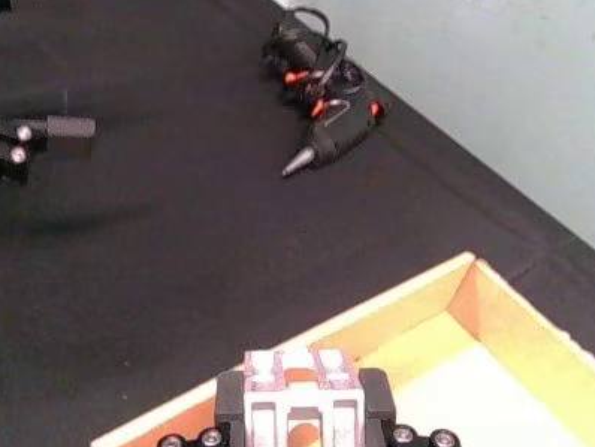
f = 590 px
Query: Checking: how far is the box wall at (x=497, y=322) from my camera right now? Round it.
Result: That's 0.30 metres.
Query: How distant is the surface at (x=416, y=233) from the box wall at (x=497, y=322)? Round it.
Result: approx 0.08 metres
Query: Is the surface at (x=289, y=190) more distant from the camera than 0.2 metres?
Result: Yes
Query: Quick one: depth of the surface at (x=208, y=168)? Round it.
Result: It's 0.37 metres away.
Query: Please report the distance between the lens and the surface at (x=416, y=233). Round it.
Result: Looks like 0.37 metres.
Query: Less than 0.62 metres from the camera: is that where the surface at (x=332, y=63) is?
Result: Yes
Query: The surface at (x=399, y=126) to the surface at (x=332, y=63), how far? Round it.
Result: They're about 0.08 metres apart.
